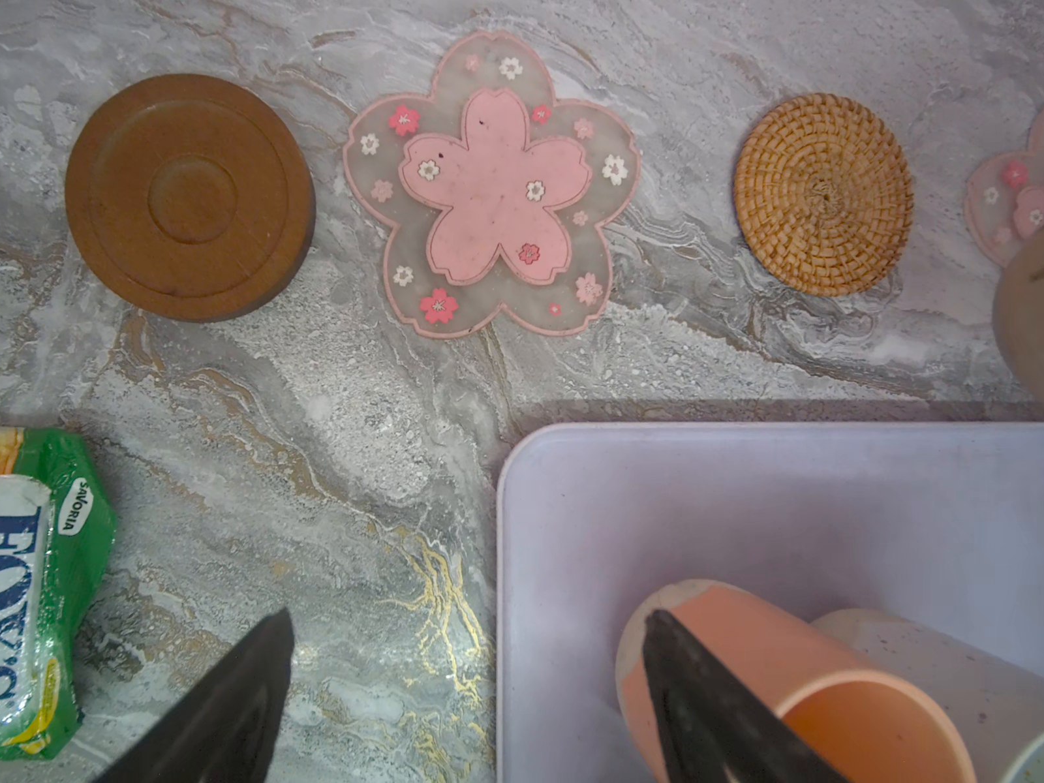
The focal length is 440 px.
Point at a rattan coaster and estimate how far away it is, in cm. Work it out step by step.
Location: (823, 181)
Opposite edges: (804, 96), (843, 294)
Apparent size = √((843 − 804)² + (294 − 96)²) = 202 px
True size ≈ 10.8 cm
Distance = focal length × true size / apparent size = 440 × 10.8 / 202 = 23.5 cm
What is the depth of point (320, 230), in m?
0.223
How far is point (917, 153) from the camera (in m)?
0.259
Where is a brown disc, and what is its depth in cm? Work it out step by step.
Location: (188, 181)
Opposite edges: (65, 197), (312, 197)
Apparent size = 312 − 65 = 247 px
True size ≈ 11.0 cm
Distance = focal length × true size / apparent size = 440 × 11.0 / 247 = 19.6 cm
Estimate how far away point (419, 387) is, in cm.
22.5
